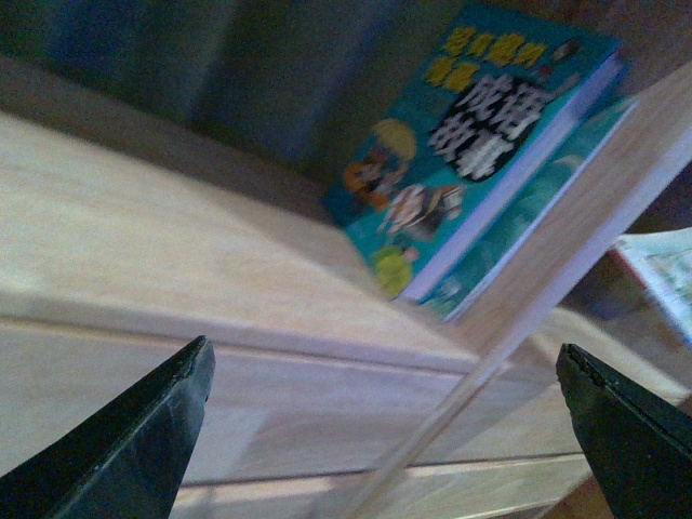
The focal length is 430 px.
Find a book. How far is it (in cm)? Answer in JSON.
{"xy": [510, 80], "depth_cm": 30.7}
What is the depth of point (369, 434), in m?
0.35
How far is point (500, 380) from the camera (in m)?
0.37
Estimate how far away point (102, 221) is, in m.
0.26
